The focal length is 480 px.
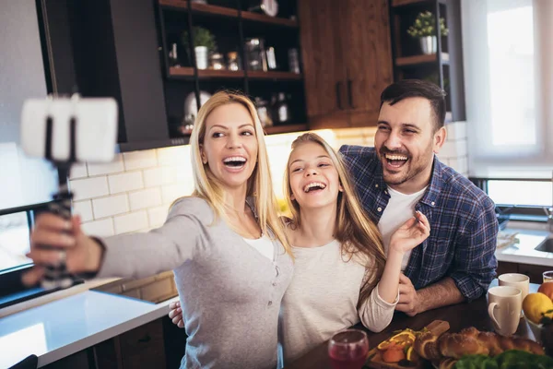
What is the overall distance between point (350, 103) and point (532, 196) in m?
1.30

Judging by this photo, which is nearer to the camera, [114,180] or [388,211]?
[388,211]

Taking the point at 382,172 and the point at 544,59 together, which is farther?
the point at 544,59

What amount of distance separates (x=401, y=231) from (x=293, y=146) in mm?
450

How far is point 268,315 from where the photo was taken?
1.33 meters

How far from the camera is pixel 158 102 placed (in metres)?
2.32

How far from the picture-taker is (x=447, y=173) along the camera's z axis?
1770 mm

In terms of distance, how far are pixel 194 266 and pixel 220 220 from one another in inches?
5.3

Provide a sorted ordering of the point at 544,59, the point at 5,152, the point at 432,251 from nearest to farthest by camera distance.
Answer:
the point at 432,251 < the point at 5,152 < the point at 544,59

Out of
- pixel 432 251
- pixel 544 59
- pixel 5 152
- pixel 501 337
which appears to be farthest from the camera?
pixel 544 59

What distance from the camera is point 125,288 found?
7.65 feet

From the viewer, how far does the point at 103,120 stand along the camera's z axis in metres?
0.61

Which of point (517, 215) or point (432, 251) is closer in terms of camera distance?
point (432, 251)

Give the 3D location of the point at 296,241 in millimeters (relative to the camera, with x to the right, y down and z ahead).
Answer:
(64, 183, 1551)

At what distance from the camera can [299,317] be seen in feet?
4.63

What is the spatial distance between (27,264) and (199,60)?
1.33m

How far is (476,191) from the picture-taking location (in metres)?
1.69

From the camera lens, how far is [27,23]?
211 cm

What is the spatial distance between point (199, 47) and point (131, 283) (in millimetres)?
1283

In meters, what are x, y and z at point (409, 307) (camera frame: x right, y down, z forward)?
(0.39, 0.36, 1.42)

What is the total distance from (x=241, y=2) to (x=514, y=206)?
7.11 ft

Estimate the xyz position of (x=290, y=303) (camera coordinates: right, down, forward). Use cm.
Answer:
(4, 35, 142)

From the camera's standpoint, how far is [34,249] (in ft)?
2.13
